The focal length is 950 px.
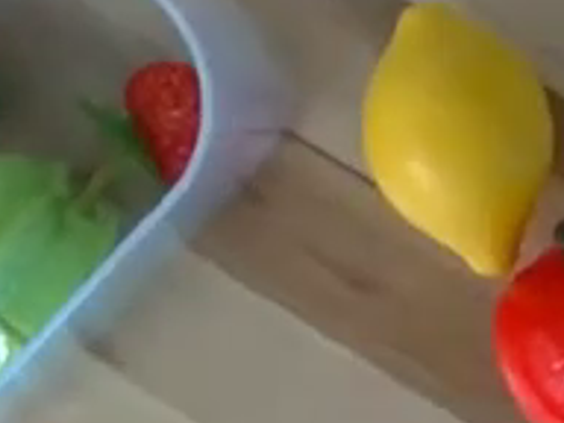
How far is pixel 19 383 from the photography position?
295mm

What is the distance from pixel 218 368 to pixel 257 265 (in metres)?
0.032

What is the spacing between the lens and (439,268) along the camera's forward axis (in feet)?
0.825

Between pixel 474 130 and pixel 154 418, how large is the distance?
0.134 metres

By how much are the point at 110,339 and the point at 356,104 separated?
99 mm

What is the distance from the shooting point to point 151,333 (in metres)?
0.280

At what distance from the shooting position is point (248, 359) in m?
0.271

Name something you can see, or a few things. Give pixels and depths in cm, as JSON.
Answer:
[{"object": "yellow lemon", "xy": [456, 133], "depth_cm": 20.7}]

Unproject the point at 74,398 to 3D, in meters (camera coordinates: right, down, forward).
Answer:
(-0.060, 0.055, 0.290)

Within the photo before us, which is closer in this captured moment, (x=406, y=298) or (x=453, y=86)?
(x=453, y=86)

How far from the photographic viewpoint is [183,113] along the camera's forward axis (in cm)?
23.5

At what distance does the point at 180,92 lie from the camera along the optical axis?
0.777 ft

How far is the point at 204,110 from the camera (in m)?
0.235

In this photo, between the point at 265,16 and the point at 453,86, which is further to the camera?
the point at 265,16

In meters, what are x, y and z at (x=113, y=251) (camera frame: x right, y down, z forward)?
(-0.041, 0.011, 0.247)

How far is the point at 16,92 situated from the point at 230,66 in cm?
6.7

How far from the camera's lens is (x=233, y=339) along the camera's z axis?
0.272 m
